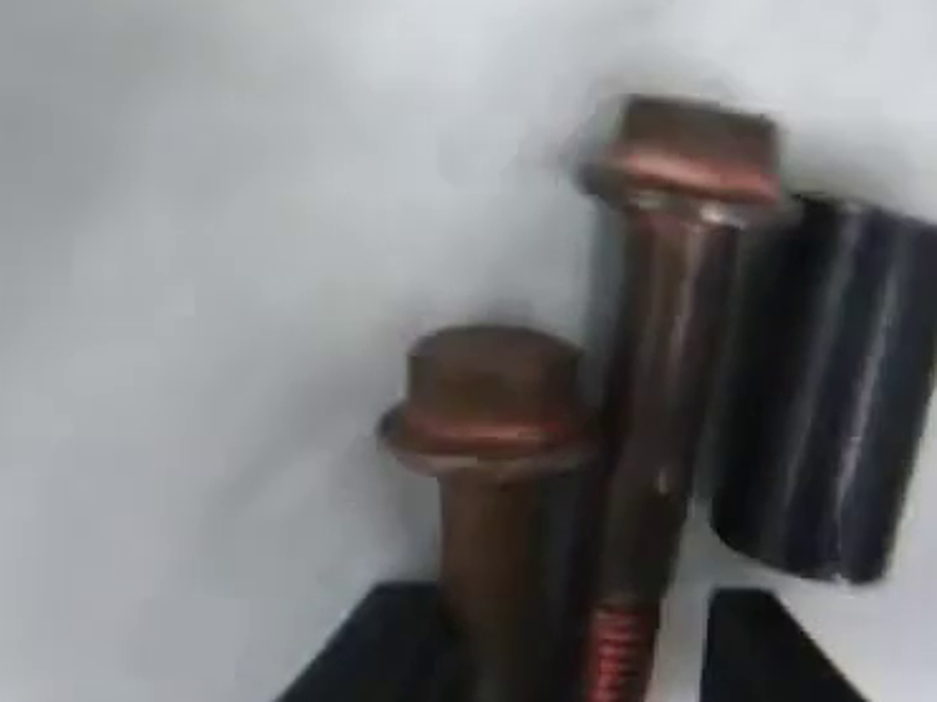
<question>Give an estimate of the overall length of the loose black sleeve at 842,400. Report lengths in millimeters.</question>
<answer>Around 32 millimeters, longest side.</answer>
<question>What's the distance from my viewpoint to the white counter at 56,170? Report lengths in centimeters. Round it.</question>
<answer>Its depth is about 10 centimeters.</answer>
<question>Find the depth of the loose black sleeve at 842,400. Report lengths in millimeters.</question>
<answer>Roughly 105 millimeters from the viewpoint.</answer>
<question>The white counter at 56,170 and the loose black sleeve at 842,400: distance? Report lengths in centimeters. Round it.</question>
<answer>approx 7 centimeters</answer>
